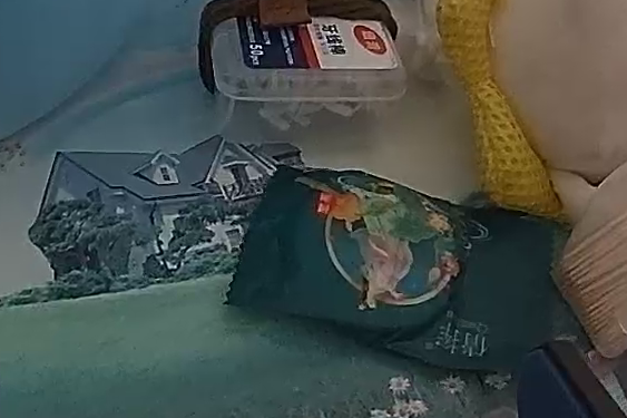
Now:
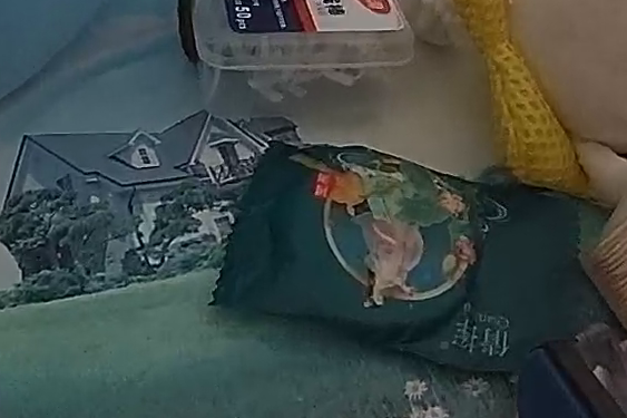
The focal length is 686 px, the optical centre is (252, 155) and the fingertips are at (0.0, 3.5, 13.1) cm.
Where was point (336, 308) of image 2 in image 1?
[334, 311]
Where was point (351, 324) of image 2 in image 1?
[346, 326]
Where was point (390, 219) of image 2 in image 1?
[384, 235]
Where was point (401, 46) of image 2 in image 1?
[395, 83]
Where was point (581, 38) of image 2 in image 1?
[555, 78]
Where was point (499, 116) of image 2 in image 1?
[480, 147]
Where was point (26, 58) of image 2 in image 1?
[60, 85]
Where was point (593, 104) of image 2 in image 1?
[564, 137]
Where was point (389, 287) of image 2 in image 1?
[381, 293]
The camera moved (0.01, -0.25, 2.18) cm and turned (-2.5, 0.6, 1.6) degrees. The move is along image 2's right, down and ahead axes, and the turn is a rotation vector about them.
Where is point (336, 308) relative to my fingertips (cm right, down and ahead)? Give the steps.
In image 1: (334, 311)
Lens distortion: small
With the camera's turn undone = (334, 311) rotated by (2.5, -0.6, -1.6) degrees = (330, 277)
Shift in y = 277 - 308 = -31 px
Pixels from centre = 277 - 155 = 122 px
Depth = (focal length · move down - pixels from centre · move ahead) / shift = (686 · (-0.25) - 122 · 2.18) / (-31) = (-171.5 - 265.96) / (-31) = -437.46 / (-31) = 14.1 cm
Right of the camera = (x - centre x) · depth / focal length = (336 - 252) · 14.1 / 686 = 1.7 cm
Down from the camera = (y - centre y) · depth / focal length = (308 - 155) · 14.1 / 686 = 3.1 cm
Offset = (right, down, depth) - fingertips = (1.7, 3.1, 14.1) - (0.0, 3.5, 13.1) = (1.7, -0.4, 1.0) cm
Between the fingers? maybe
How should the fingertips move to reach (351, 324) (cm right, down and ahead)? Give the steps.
In image 1: (346, 326)
Lens distortion: small
With the camera's turn undone = (346, 326) rotated by (2.5, -0.6, -1.6) degrees = (342, 292)
Shift in y = 292 - 324 = -32 px
Pixels from centre = 292 - 155 = 137 px
Depth = (focal length · move down - pixels from centre · move ahead) / shift = (686 · (-0.25) - 137 · 2.18) / (-32) = (-171.5 - 298.66) / (-32) = -470.16 / (-32) = 14.7 cm
Right of the camera = (x - centre x) · depth / focal length = (351 - 252) · 14.7 / 686 = 2.1 cm
Down from the camera = (y - centre y) · depth / focal length = (324 - 155) · 14.7 / 686 = 3.6 cm
Offset = (right, down, depth) - fingertips = (2.1, 3.6, 14.7) - (0.0, 3.5, 13.1) = (2.1, 0.1, 1.6) cm
Between the fingers? maybe
